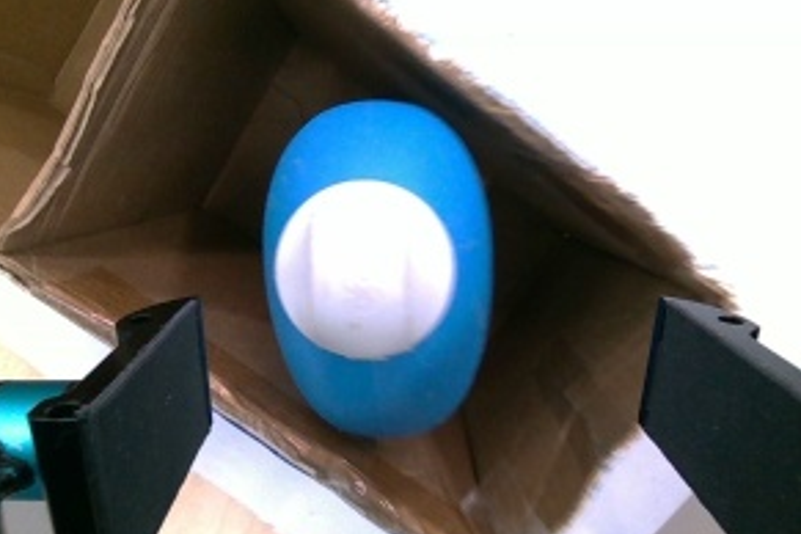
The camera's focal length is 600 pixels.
[request] Please report the distance between the lens and the white cap at (364, 262). Use a full sentence.
[reply] The distance between the lens and the white cap at (364, 262) is 4.0 in.
[request] Would you mind estimating how wide the white cap at (364, 262) is? Use a full sentence.
[reply] The true width of the white cap at (364, 262) is 1.3 in.
